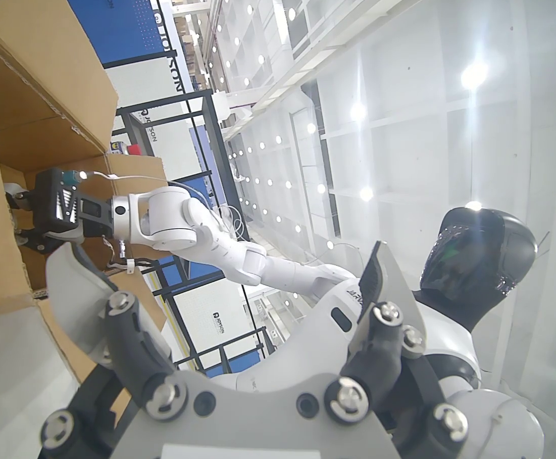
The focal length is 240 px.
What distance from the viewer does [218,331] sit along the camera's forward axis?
3.542m

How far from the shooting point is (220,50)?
21.404 feet

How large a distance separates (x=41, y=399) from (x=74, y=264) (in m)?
0.410

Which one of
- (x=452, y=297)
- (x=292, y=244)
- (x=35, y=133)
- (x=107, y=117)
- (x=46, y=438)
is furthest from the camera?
(x=292, y=244)

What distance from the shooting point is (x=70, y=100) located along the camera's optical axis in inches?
11.67

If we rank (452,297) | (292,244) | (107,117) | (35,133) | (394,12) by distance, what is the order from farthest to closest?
(292,244) → (394,12) → (452,297) → (107,117) → (35,133)

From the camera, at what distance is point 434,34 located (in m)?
2.722

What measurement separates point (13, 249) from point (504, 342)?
406.3 centimetres

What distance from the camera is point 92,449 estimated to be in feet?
0.192

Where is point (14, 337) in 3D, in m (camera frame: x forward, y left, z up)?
(0.284, 0.371, -0.153)

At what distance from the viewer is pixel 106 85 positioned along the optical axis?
15.27 inches

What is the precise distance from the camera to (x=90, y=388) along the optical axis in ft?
0.231

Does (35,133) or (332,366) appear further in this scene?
(332,366)

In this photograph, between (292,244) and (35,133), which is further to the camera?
(292,244)

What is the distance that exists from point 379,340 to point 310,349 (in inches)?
18.01

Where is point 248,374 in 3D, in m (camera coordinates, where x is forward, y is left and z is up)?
(0.522, 0.065, -0.323)

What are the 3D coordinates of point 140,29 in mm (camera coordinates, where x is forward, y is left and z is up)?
(2327, 1424, 2100)

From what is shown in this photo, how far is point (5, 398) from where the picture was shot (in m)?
0.235

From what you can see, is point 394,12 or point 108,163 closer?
point 108,163

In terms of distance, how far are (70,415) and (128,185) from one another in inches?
19.13

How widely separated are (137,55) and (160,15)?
487 millimetres

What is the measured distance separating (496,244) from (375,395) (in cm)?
58.4

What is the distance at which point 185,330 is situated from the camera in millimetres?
3385
